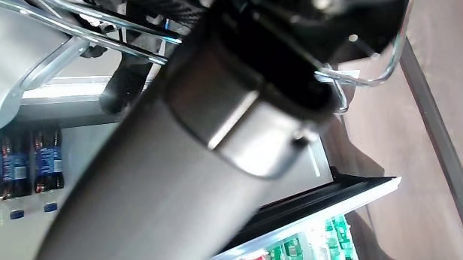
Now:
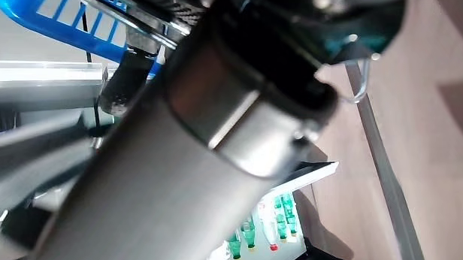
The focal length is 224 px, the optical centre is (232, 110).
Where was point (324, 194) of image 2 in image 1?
[383, 214]
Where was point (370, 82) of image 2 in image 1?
[434, 80]
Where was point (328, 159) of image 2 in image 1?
[385, 173]
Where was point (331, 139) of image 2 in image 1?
[387, 149]
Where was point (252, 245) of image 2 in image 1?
out of view
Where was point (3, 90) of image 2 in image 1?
[40, 108]
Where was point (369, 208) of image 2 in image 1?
[441, 231]
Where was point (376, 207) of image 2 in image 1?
[450, 230]
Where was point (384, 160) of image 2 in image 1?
[459, 173]
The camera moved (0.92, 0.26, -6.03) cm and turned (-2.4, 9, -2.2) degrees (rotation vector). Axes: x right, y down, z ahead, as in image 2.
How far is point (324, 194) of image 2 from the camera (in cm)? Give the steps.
Same point in image 1: (383, 214)
Lens distortion: small
Corrected for the turn = (383, 214) rotated by (2.4, -9, 2.2) degrees = (331, 199)
Parallax in x = 331 - 324 = 7 px, too small to triangulate
Estimated depth ≈ 125.7 cm
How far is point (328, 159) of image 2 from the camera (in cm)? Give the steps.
Same point in image 1: (385, 173)
Lens distortion: small
Corrected for the turn = (385, 173) rotated by (2.4, -9, 2.2) degrees = (335, 163)
Parallax in x = 335 - 328 = 7 px, too small to triangulate
Estimated depth ≈ 121.7 cm
